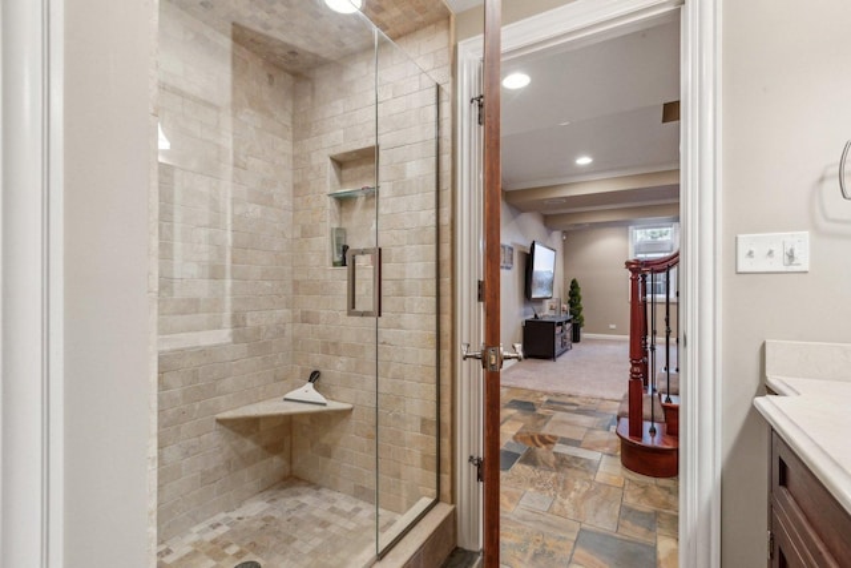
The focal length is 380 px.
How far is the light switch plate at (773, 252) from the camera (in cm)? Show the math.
Edge pixels: (736, 253), (810, 251)
True size ≈ 23.8 cm
Size in the image = √((810 − 736)² + (253 − 251)²) = 74 px
Depth = focal length × true size / size in the image = 380 × 23.8 / 74 = 122.2 cm
